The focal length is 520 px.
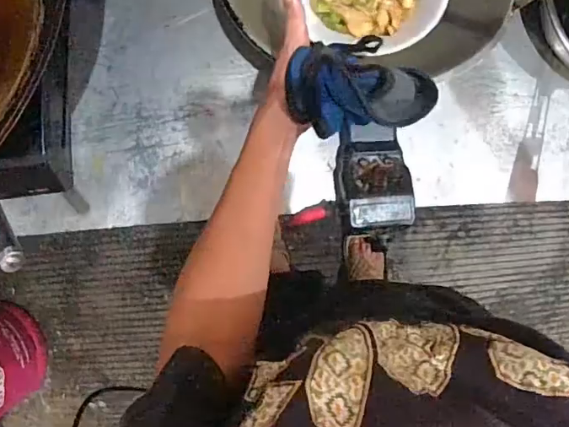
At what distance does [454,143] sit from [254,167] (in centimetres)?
45.2

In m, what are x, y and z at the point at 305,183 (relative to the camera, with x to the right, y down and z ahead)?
(0.033, -0.046, 0.804)

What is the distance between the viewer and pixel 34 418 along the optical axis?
4.159 feet

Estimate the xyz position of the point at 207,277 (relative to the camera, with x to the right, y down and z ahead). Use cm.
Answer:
(-6.1, 5.0, 40.6)

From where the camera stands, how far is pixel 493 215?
1.38 meters

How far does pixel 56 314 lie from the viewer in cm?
126.2

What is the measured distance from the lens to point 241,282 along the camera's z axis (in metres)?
0.41

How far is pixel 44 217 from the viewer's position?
0.75 metres

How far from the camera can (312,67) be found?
424 millimetres

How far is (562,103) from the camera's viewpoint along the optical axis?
779 mm

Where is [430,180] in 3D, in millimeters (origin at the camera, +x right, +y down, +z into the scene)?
(225, -52, 777)

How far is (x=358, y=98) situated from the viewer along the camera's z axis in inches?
16.54

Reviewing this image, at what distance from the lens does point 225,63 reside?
0.77 m
